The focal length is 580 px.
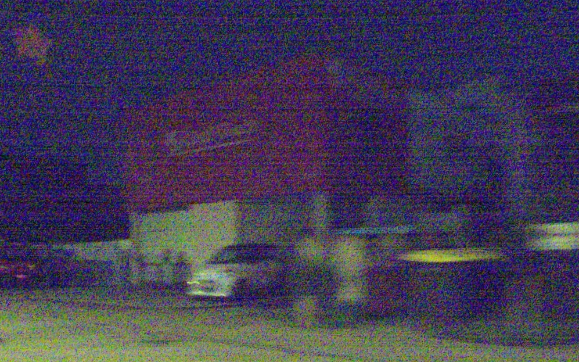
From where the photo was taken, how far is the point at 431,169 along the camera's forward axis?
2342cm

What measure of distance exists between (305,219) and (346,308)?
7.88 meters

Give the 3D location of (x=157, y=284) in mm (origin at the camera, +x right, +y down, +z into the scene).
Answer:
(-5351, 4045, 22958)

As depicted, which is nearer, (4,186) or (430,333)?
(430,333)

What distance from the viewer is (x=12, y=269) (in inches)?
1057

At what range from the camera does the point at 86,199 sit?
190ft

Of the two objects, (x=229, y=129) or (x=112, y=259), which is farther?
(x=112, y=259)

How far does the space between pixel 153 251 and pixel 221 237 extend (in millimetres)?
4321

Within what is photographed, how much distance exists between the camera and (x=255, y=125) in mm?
19455

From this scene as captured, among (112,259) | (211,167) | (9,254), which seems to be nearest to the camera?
(211,167)

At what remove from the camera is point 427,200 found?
2294cm

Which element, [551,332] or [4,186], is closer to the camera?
[551,332]

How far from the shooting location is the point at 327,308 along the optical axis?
10.7 metres

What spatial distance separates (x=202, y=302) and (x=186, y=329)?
4775 mm

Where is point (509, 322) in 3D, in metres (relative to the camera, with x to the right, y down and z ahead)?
(3.34, 2.09, 8.74)

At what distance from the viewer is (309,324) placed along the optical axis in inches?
410

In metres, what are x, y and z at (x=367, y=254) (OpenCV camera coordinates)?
(1.49, 1.37, 10.97)

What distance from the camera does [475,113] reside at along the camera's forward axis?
27376mm

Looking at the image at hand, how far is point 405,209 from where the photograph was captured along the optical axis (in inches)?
843

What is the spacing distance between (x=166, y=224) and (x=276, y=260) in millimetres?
7732

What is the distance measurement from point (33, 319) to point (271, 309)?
17.4ft

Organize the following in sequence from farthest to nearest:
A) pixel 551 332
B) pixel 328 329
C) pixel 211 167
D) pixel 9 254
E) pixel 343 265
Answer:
pixel 9 254 > pixel 211 167 > pixel 343 265 > pixel 328 329 > pixel 551 332

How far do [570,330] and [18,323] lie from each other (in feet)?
33.7
